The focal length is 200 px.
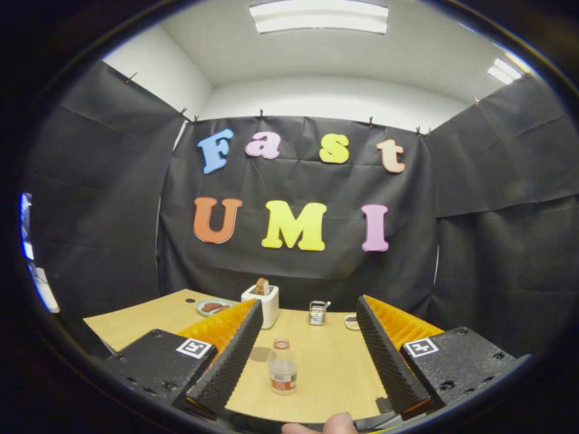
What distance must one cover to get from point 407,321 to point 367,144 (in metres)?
1.377

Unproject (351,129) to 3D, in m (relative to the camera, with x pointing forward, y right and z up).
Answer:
(1.263, 0.437, 0.737)

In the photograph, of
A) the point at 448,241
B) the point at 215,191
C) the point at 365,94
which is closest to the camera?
the point at 448,241

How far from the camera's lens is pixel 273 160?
1243mm

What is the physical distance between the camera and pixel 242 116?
150.5 centimetres

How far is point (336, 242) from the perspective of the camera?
103.8cm

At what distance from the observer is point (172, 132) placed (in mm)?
1330

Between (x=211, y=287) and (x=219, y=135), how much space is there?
127.2 centimetres

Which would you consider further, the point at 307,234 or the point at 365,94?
the point at 365,94

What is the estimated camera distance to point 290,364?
0.269 metres

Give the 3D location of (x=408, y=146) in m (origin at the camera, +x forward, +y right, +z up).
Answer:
(1.140, 0.830, 0.596)

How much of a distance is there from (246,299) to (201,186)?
0.956m

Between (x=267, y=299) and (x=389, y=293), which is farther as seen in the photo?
(x=389, y=293)

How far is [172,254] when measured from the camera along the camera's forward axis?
1.148 meters

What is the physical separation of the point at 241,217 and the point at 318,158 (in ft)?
2.108

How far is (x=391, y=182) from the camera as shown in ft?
3.597

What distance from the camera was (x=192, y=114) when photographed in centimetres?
155.1

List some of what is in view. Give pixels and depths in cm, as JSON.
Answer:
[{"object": "light wooden table", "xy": [333, 367], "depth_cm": 39.0}]
